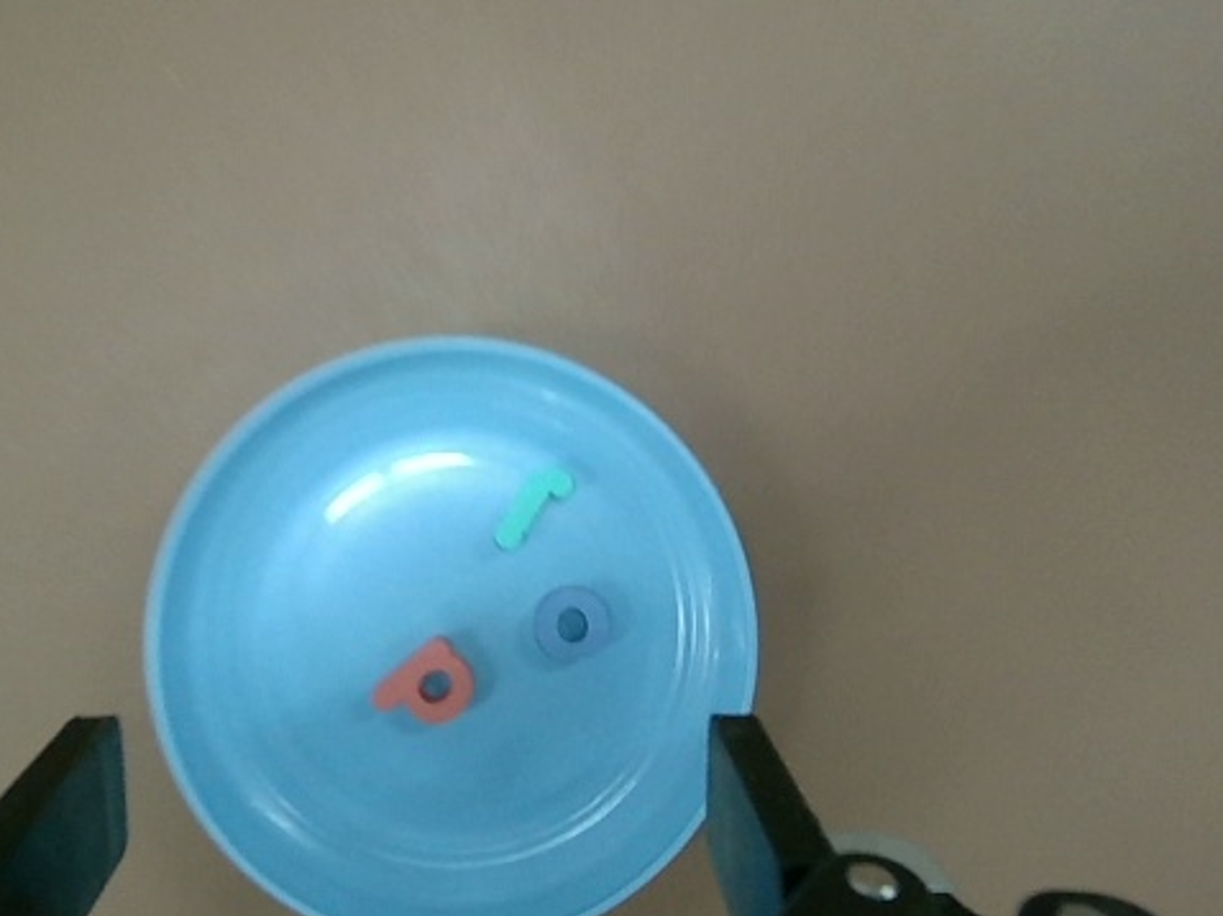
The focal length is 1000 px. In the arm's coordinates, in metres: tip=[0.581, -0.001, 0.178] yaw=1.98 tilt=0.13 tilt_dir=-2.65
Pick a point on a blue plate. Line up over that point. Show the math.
Blue plate: at (454, 630)
Where the gripper would land: (458, 563)
Offset right in the image ≈ -0.002 m
Offset up in the image ≈ -0.022 m
Image right, in the arm's axes = (cos(yaw), sin(yaw)) = (cos(1.98), sin(1.98)) = (-0.398, 0.917)
Image up, in the arm's axes = (-sin(yaw), cos(yaw)) = (-0.917, -0.398)
Move = offset right × image right + offset up × image up = -0.002 × (-0.398, 0.917) + (-0.022) × (-0.917, -0.398) = (0.021, 0.007) m
Goal = tip + move = (0.581, -0.001) + (0.021, 0.007) = (0.602, 0.006) m
Distance to move = √(0.021² + 0.007²) = 0.022 m
Lined up already (within 0.02 m)? 0.022 ≥ 0.02, so no
